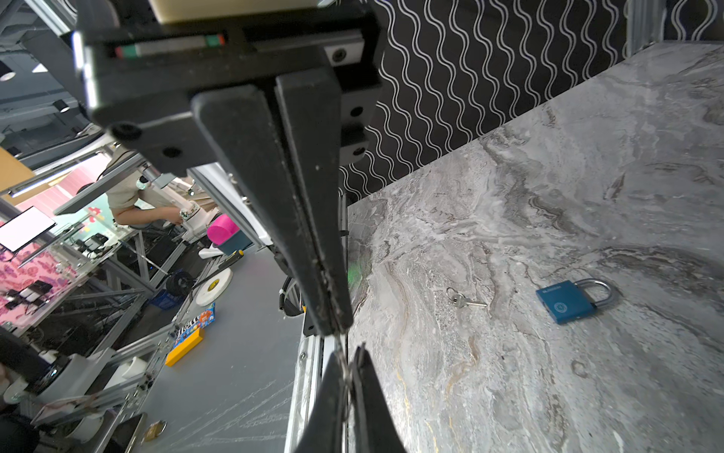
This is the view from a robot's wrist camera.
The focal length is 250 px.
The Euclidean distance from the blue padlock at (569,301) to the surface at (585,430) measures 4.1 inches.
The Euclidean distance from the loose key at (465,301) to the surface at (163,352) measures 28.5 inches.
The Euclidean distance from the surface at (502,258) to the surface at (609,287) measures 4.2 inches.
The Euclidean distance from the surface at (429,150) to the surface at (294,193) measures 25.8 inches.
Seen from the camera, the loose key at (465,301) lies at a depth of 13.1 inches.
